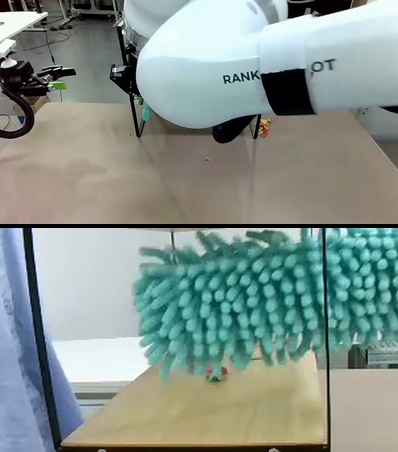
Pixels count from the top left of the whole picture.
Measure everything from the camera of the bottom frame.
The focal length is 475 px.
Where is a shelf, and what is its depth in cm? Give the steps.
Pixel: (247, 419)
Opposite edges: (89, 417), (325, 405)
Apparent span = √((325 − 89)² + (417 − 405)²) = 236 px
True span ≈ 20.0 cm
Depth = focal length × true span ÷ apparent span = 475 × 20.0 ÷ 236 = 40.3 cm
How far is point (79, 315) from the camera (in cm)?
223.6
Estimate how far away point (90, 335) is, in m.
2.375
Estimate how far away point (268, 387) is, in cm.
44.8
